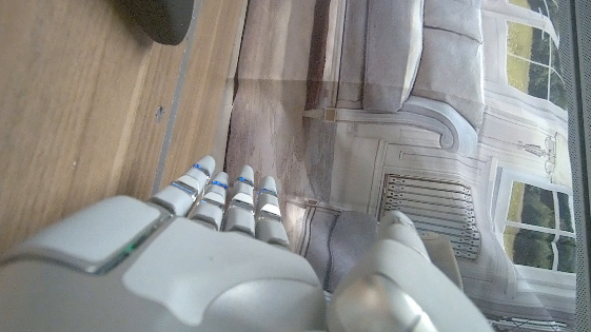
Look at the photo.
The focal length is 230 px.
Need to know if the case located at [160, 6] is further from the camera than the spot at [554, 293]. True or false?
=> false
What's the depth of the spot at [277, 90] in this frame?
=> 536 mm
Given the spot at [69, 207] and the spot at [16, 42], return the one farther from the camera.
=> the spot at [69, 207]
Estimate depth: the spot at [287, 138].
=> 537 mm
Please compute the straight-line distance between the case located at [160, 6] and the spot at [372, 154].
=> 433 mm
